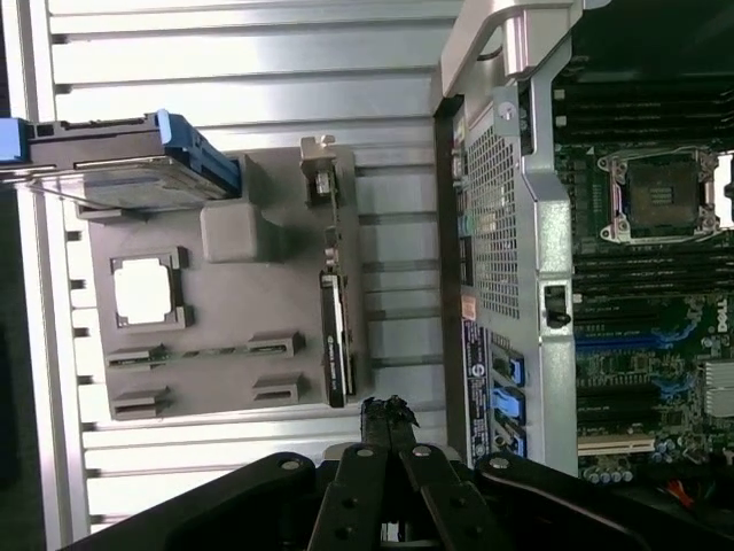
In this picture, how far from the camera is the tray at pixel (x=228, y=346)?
About 0.370 metres
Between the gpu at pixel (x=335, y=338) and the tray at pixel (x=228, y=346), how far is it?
About 0.119 metres
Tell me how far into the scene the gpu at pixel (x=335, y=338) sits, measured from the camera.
About 0.296 metres
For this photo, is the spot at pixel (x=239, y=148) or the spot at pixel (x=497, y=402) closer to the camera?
The spot at pixel (x=497, y=402)
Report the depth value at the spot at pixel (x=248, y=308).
About 0.370 metres
